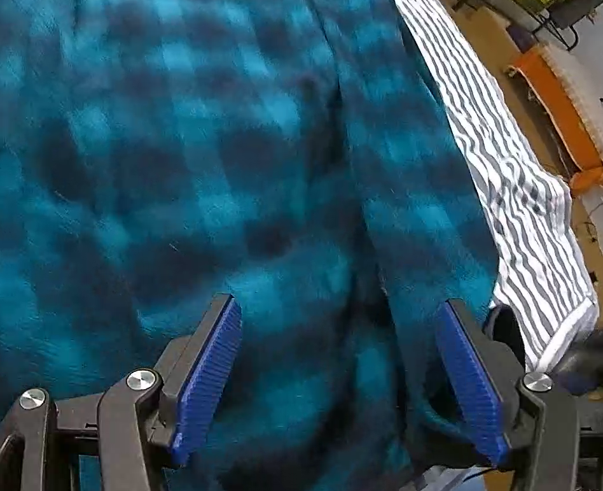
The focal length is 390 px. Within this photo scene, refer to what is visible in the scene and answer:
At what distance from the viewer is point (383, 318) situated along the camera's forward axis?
208 millimetres

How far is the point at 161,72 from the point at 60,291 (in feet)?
0.440

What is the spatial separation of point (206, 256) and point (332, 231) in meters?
0.074

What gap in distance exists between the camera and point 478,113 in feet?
1.356

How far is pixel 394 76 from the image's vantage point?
0.890ft

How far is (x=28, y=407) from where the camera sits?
67 mm

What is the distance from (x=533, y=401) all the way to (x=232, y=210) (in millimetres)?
152

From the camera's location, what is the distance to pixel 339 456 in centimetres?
16.5

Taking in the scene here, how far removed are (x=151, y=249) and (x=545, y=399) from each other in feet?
0.497

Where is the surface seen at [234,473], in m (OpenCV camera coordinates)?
(-0.029, 0.093, 0.139)

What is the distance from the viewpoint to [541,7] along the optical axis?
1.889 meters

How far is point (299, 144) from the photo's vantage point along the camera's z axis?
22.3cm

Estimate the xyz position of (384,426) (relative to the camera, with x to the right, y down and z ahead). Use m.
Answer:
(0.040, 0.093, 0.181)

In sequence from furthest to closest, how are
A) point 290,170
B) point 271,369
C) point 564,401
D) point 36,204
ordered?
point 290,170 > point 271,369 > point 36,204 > point 564,401

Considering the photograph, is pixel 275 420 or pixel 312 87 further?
pixel 312 87

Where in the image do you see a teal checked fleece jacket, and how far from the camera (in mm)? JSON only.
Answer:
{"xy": [112, 133], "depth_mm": 167}

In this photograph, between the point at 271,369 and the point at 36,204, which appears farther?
the point at 271,369

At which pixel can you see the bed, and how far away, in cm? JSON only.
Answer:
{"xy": [519, 158], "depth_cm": 41.1}

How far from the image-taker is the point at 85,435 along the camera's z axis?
2.77 inches
